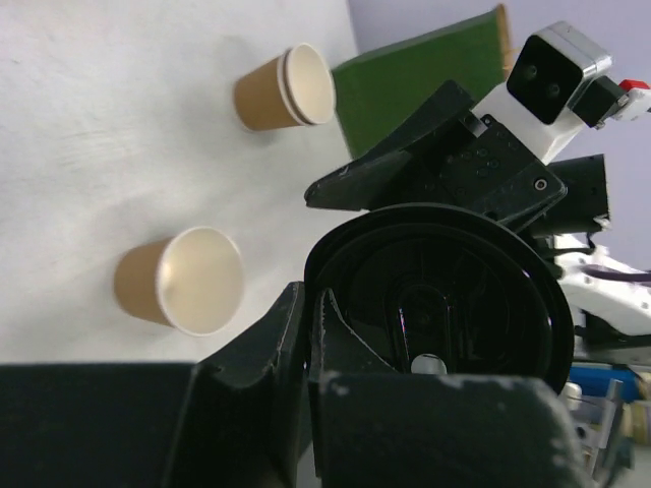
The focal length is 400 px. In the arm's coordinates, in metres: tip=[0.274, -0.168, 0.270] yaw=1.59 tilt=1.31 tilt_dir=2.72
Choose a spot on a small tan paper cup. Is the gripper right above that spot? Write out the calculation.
Small tan paper cup: pixel (181, 282)
Spot straight below the gripper: (19, 303)
Gap right in the picture ≈ 0.101 m
Gap up in the picture ≈ 0.022 m
Picture right, in the arm's axes = (cos(yaw), sin(yaw)) = (cos(1.59), sin(1.59)) = (-0.019, 1.000)
Picture up, in the arm's axes = (-sin(yaw), cos(yaw)) = (-1.000, -0.019)
Move = gap right × picture right + gap up × picture up = 0.101 × (-0.019, 1.000) + 0.022 × (-1.000, -0.019) = (-0.024, 0.101) m
Target = tip + move = (0.274, -0.168) + (-0.024, 0.101) = (0.250, -0.067) m
Distance to move = √((-0.024)² + 0.101²) = 0.104 m
Lined up (within 0.02 m)? 0.104 ≥ 0.02, so no
